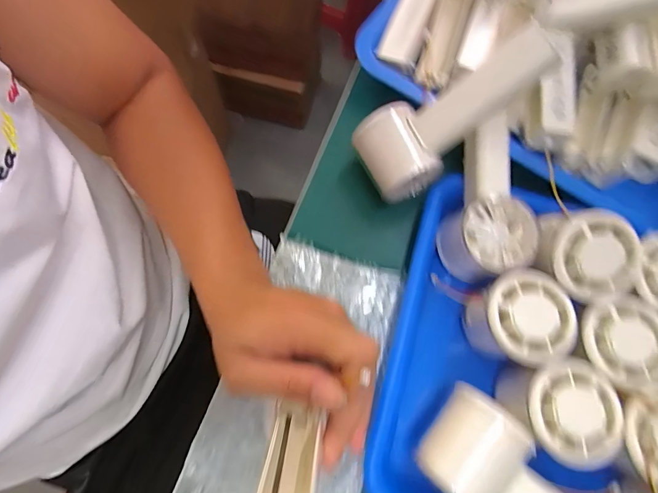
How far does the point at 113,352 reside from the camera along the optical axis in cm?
29.8

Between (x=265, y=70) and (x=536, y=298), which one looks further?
(x=265, y=70)

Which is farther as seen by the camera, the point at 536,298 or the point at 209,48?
the point at 209,48

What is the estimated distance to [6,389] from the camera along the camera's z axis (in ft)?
0.812

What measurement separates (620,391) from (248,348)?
0.766 feet

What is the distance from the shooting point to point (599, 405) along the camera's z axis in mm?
238

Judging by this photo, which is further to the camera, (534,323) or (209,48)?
(209,48)

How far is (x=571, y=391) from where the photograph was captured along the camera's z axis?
0.239m

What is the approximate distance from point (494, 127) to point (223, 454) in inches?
12.20

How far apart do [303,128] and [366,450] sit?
98.8cm

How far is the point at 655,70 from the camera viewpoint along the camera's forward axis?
30.8cm

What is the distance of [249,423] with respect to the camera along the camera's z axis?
27.7cm

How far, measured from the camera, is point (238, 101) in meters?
1.095

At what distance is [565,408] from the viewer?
0.236m

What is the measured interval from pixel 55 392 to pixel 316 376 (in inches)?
7.84

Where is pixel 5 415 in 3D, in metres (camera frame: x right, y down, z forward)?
(-0.208, 0.109, 0.246)

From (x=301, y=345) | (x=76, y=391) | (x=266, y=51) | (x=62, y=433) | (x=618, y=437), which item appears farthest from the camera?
(x=266, y=51)

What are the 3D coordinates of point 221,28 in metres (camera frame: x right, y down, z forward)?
(-0.251, -0.510, 0.895)

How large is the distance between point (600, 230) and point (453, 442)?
0.540ft

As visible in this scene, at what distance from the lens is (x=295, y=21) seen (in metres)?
0.823

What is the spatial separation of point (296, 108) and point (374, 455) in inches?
37.71

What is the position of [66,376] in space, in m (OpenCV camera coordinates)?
(-0.188, 0.093, 0.274)

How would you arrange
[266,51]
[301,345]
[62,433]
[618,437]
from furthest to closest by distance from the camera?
[266,51] → [62,433] → [618,437] → [301,345]
